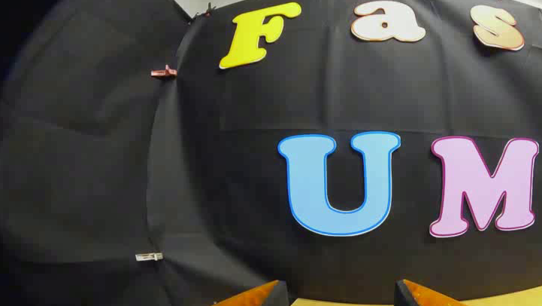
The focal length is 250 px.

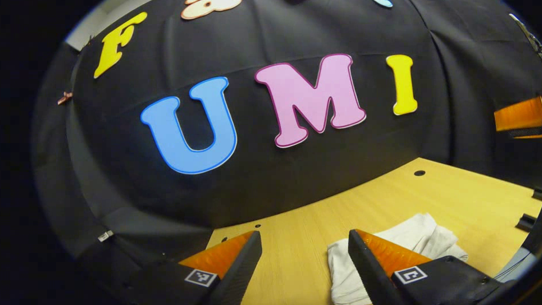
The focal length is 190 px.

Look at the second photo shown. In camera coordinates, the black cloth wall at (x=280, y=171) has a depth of 63.1 centimeters.
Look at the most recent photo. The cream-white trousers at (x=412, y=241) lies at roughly 28.0 centimeters from the camera.
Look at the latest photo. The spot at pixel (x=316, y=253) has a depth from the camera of 44.3 centimeters.
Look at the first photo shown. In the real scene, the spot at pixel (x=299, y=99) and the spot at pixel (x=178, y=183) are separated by 55.7 centimeters, point to point.
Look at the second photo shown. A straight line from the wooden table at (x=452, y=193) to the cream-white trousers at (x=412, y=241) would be 31.4 centimeters long.
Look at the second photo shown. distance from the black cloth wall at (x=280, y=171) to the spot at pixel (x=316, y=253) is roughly 33.2 centimeters
